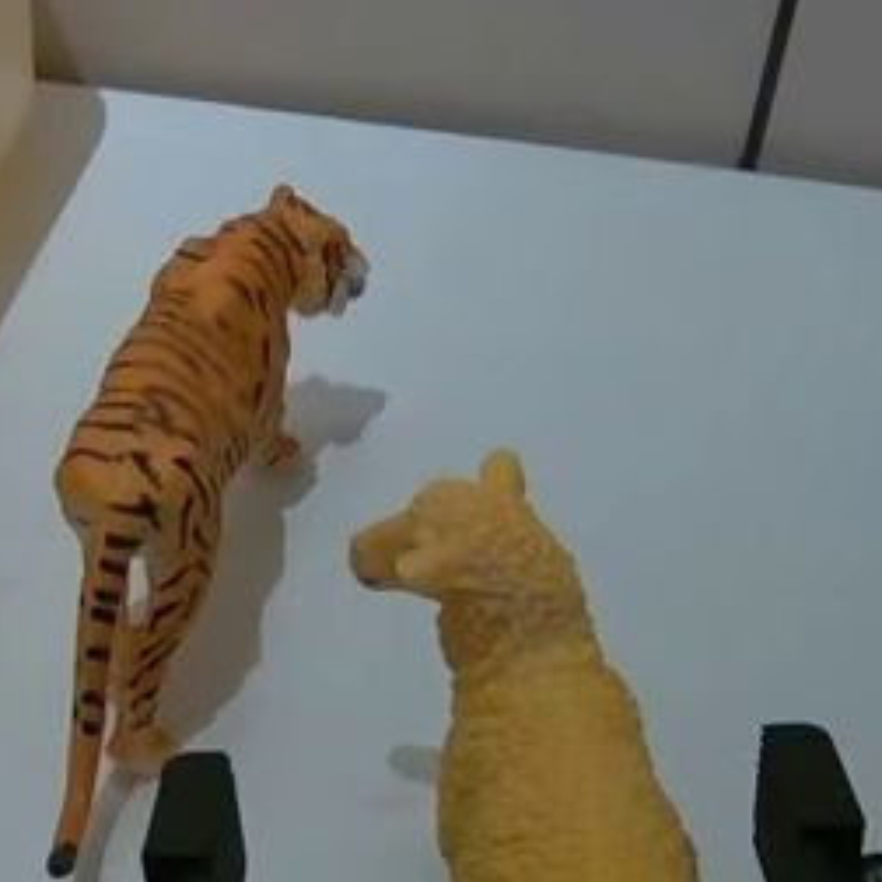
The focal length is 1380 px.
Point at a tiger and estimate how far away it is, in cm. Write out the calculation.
Position in the image: (183, 407)
Opposite edges: (56, 479), (220, 551)
Size in pixels = √((220 − 56)² + (551 − 479)²) = 179 px
Physical size ≈ 2.7 cm
Depth = focal length × physical size ÷ size in pixels = 1380 × 2.7 ÷ 179 = 20.8 cm
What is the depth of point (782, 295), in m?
0.346
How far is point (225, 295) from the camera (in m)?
0.231
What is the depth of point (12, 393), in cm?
28.6
